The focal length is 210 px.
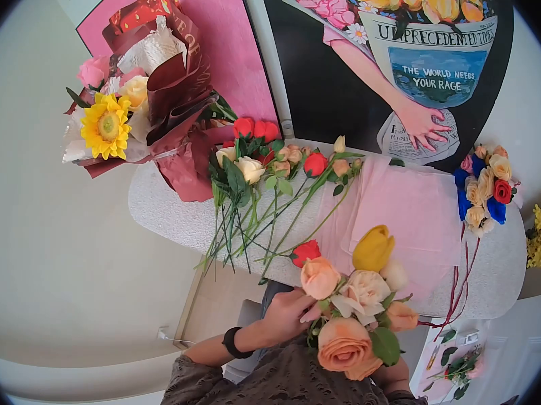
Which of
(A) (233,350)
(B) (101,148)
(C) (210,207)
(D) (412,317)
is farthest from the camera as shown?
(C) (210,207)

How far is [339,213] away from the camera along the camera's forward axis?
417mm

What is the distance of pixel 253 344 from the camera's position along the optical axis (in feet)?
0.945

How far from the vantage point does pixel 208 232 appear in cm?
48.8

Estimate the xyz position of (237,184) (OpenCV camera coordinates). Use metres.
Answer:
(-0.069, -0.038, 0.429)

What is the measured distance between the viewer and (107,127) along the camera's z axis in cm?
22.3

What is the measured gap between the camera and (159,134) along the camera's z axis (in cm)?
26.0

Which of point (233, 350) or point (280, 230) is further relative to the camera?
point (280, 230)

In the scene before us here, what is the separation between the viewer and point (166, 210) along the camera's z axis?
0.548m

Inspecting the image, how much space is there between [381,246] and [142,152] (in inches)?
14.43

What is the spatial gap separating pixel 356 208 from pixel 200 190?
0.353 meters

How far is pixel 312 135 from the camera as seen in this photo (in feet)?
1.698

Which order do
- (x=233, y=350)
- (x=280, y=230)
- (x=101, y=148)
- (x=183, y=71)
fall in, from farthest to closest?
1. (x=280, y=230)
2. (x=233, y=350)
3. (x=183, y=71)
4. (x=101, y=148)

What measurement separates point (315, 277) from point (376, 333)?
3.11 inches

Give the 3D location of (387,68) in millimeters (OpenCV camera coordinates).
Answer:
(213, -243, 272)

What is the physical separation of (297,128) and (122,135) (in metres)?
0.414

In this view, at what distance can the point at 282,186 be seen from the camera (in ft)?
1.480

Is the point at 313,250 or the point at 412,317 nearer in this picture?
the point at 412,317

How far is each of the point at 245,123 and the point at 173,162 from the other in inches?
7.50

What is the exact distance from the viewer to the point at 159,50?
228 millimetres

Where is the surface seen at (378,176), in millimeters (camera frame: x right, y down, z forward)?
(232, -57, 402)

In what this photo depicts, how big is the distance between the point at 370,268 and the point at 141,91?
342 millimetres
